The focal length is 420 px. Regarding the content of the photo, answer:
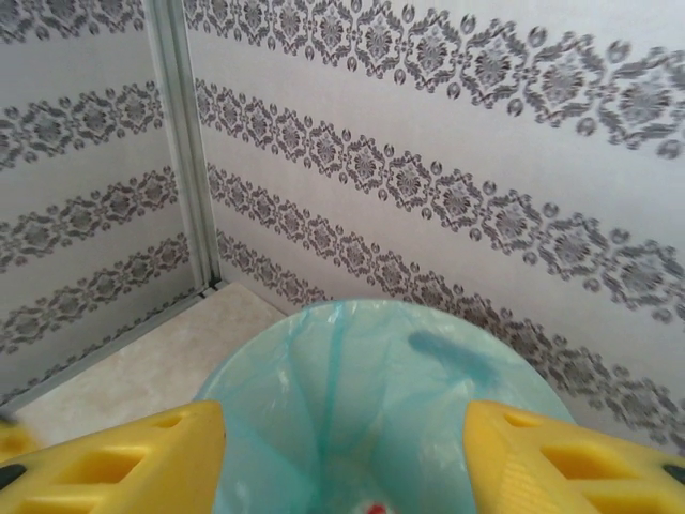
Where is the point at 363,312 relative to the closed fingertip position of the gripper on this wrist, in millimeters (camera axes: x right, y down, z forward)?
(18, 9, 280)

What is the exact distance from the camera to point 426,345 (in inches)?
15.24

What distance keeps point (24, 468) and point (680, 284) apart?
43.5 centimetres

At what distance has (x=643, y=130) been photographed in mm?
316

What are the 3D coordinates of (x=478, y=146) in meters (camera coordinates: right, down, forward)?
(0.130, -0.111, 0.402)

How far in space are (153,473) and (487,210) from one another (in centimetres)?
41.3

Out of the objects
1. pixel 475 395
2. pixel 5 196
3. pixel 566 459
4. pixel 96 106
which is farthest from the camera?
pixel 96 106

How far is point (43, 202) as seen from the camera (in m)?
0.56

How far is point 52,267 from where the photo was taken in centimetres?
61.1

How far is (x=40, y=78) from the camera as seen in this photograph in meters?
0.50

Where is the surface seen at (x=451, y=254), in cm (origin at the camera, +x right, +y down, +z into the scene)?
(12.3, -0.8, 48.0)

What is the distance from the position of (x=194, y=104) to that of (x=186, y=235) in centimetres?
24.3

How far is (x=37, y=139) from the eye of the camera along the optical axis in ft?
1.73

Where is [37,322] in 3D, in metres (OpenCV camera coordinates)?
(-0.460, 0.092, 0.629)

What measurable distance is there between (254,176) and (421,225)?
0.28 metres

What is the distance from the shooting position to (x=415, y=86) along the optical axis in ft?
1.36

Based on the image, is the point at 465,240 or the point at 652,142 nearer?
the point at 652,142

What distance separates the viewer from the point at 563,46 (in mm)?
324

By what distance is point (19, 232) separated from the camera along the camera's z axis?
1.823 feet

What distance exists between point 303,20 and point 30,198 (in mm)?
420

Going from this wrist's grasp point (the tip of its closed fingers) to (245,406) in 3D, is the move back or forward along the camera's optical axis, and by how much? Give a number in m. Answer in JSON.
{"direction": "forward", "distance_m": 0.222}

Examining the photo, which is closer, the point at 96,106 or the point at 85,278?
the point at 96,106

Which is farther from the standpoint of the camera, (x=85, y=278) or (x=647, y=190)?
(x=85, y=278)

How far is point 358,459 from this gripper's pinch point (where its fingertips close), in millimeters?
371

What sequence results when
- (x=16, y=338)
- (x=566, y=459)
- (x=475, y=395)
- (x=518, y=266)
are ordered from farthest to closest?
1. (x=16, y=338)
2. (x=518, y=266)
3. (x=475, y=395)
4. (x=566, y=459)

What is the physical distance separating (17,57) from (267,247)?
1.299 ft

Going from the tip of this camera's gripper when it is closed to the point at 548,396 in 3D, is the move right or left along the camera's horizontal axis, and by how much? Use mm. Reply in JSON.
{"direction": "right", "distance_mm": 150}
